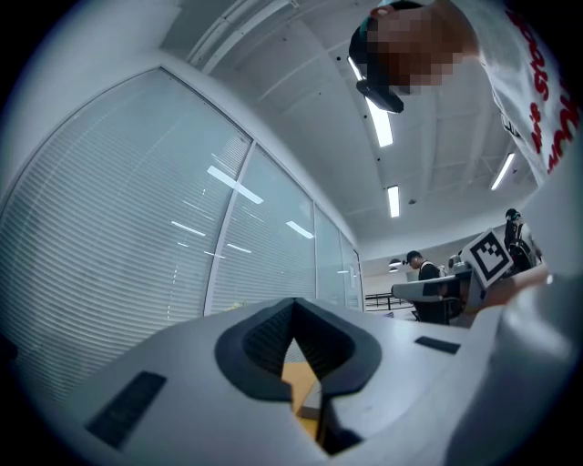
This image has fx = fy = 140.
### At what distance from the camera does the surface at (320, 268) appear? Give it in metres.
approx. 1.495 metres

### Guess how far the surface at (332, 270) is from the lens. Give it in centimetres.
approx. 176.8 centimetres

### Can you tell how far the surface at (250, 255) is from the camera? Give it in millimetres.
approx. 807 millimetres

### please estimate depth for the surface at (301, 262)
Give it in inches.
approx. 48.5 inches

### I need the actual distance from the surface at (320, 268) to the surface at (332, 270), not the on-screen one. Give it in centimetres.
approx. 36.6 centimetres

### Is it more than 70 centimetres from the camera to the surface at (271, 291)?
yes

